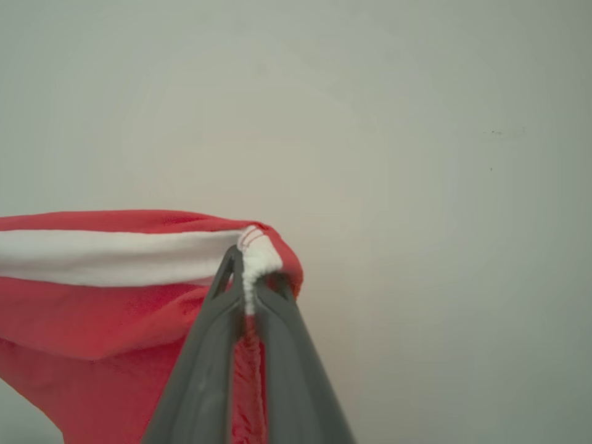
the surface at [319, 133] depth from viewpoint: 28.6 centimetres.
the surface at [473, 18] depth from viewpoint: 27.7 centimetres.
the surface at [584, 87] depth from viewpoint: 22.9 centimetres.
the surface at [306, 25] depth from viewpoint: 31.7 centimetres.
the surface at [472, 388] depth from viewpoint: 27.2 centimetres.
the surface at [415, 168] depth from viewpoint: 26.3 centimetres.
